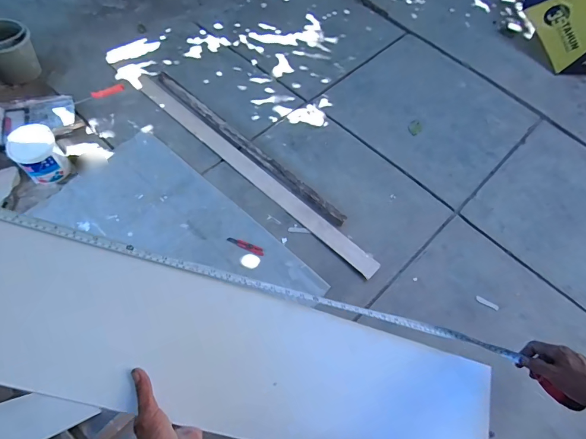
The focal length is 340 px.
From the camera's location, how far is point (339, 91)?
1.96m

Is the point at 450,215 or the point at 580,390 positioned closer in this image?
the point at 580,390

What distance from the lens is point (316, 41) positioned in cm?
208.5

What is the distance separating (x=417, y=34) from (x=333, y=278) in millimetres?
1717

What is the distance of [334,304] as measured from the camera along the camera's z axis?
576 millimetres

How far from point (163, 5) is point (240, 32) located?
567 mm

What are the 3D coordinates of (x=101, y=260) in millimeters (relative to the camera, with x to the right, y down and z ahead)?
(-280, 60, 492)

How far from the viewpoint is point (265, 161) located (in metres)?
1.66

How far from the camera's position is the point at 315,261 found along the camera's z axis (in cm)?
148.0

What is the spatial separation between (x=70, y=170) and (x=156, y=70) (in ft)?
2.42

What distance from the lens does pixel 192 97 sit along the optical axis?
181.7 centimetres

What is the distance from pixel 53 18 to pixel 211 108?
1.22 m

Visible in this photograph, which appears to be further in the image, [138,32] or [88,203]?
[138,32]

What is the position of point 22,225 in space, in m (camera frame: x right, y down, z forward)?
(-0.377, 0.008, 0.470)

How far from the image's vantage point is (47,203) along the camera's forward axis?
1523 mm

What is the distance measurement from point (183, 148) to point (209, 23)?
0.98 metres

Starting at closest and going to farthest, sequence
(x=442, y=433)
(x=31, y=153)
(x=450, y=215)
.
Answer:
(x=442, y=433) → (x=31, y=153) → (x=450, y=215)

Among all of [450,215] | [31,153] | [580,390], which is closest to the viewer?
[580,390]

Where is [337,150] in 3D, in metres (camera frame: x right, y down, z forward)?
(0.229, -0.353, 1.732)

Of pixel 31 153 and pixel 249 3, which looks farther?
pixel 249 3

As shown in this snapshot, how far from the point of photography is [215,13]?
218.8cm

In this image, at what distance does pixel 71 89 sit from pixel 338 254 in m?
1.61

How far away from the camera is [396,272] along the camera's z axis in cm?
150.4
